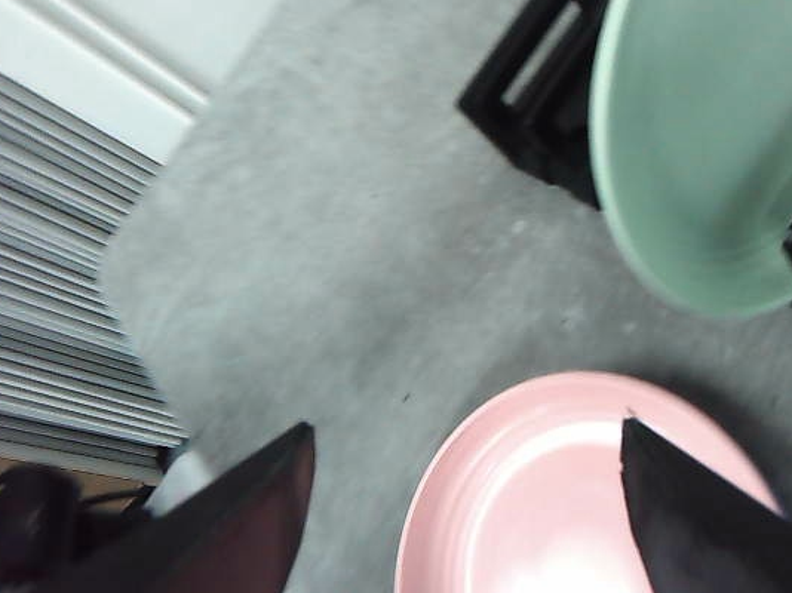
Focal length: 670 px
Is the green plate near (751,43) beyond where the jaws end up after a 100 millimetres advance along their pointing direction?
yes
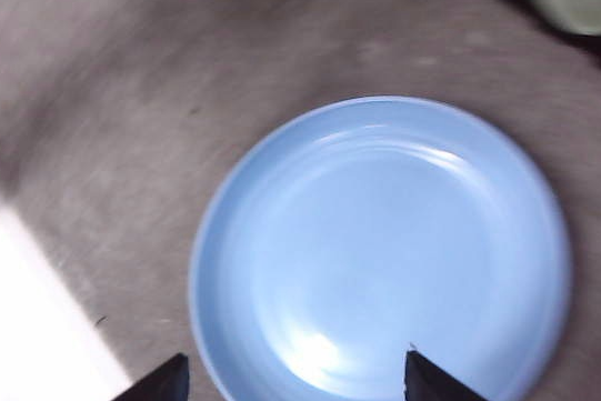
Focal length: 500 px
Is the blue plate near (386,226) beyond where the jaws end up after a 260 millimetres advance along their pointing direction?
no
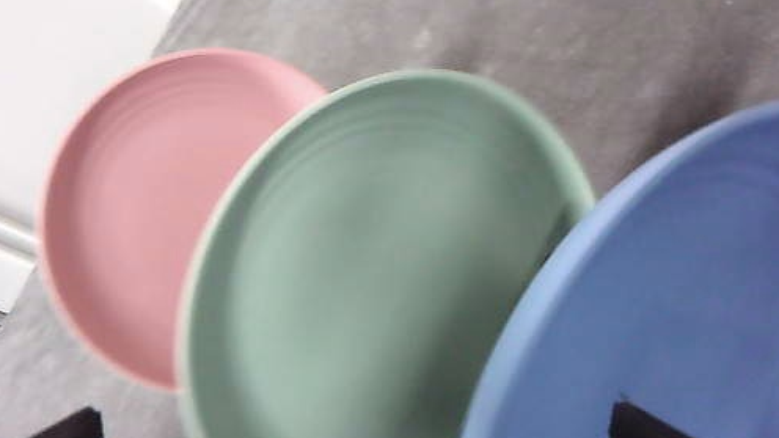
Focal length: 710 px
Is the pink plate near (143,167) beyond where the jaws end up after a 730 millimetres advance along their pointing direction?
no
